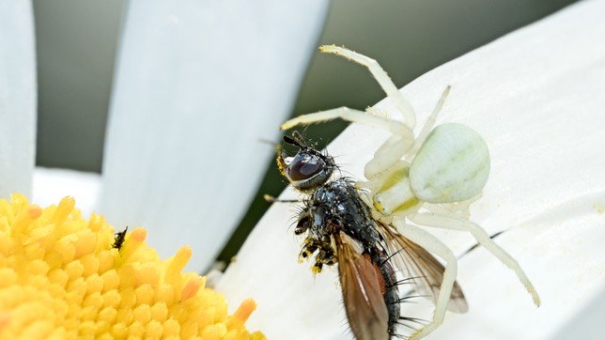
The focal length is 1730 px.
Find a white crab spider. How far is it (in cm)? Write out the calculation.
Pixel: (421, 180)
Opposite edges: (333, 45), (536, 304)
Span in the image = sqrt((536 - 333)^2 + (304 - 45)^2) = 329 px
Actual span ≈ 1.2 cm
Distance = focal length * actual span / span in the image = 1730 * 1.2 / 329 = 6.3 cm
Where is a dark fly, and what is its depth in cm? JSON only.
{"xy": [356, 248], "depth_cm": 5.9}
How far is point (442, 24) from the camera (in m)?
0.079
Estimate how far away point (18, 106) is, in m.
0.064
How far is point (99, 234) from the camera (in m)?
0.061
